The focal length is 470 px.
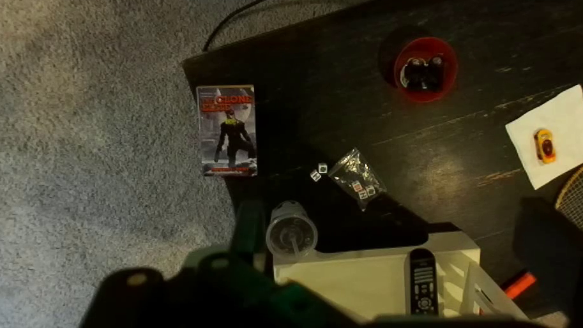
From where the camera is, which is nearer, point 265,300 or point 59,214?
point 265,300

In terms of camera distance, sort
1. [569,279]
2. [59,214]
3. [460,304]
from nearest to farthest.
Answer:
[569,279], [460,304], [59,214]

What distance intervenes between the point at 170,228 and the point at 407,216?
721 mm

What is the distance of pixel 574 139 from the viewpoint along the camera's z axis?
0.95 m

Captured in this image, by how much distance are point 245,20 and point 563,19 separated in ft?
2.41

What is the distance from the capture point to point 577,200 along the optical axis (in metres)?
0.99

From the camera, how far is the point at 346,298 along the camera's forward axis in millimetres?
934

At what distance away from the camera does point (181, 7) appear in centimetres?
120.7

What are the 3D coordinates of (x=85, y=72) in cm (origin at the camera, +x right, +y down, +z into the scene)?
(-54.0, -24.1, 124.4)

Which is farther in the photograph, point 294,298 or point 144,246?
point 144,246

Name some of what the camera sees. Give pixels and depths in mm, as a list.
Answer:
- shelf (339, 281): 924 mm

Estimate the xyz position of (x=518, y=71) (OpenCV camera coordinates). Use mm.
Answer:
(451, -183, 917)

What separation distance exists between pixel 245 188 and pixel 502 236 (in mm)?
571

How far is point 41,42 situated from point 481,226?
3.827 ft

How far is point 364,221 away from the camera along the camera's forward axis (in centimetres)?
99.1

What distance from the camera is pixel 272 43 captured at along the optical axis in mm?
887

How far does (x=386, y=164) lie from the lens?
3.145ft

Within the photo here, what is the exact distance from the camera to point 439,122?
93.9 cm
